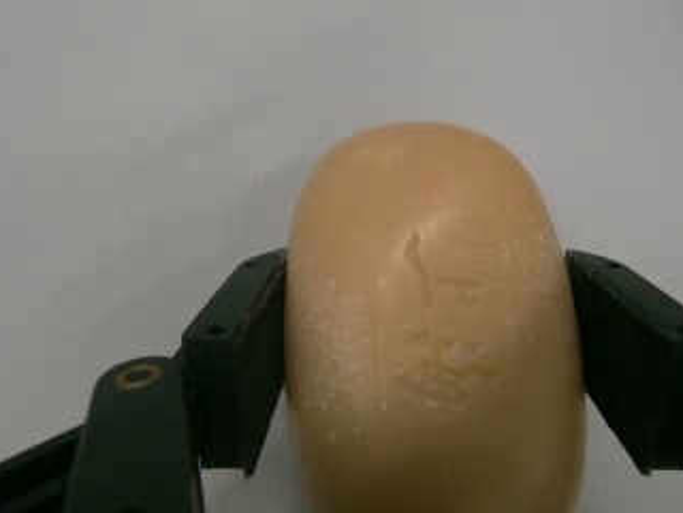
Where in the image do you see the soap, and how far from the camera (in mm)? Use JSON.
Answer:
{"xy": [432, 321], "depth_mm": 76}

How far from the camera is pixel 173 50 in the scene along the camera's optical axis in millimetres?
159

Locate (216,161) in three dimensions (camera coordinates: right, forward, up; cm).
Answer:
(-3.7, 14.3, 2.9)

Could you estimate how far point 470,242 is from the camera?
8.1cm

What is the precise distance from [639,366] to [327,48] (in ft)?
0.442

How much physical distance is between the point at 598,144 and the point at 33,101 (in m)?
0.179

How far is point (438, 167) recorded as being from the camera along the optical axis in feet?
0.290

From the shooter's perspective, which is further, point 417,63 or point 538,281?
point 417,63

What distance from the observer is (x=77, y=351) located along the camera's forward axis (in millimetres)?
124

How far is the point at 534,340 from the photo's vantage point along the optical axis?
0.251 feet

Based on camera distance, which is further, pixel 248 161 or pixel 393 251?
pixel 248 161

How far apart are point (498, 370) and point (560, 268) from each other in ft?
0.087

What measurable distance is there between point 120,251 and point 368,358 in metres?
0.090

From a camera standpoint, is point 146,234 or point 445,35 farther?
point 445,35

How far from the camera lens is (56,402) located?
0.393ft

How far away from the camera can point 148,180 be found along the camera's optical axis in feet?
0.464

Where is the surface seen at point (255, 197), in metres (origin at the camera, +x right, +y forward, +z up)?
(-0.025, 0.138, 0.017)

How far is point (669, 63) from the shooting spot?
152mm
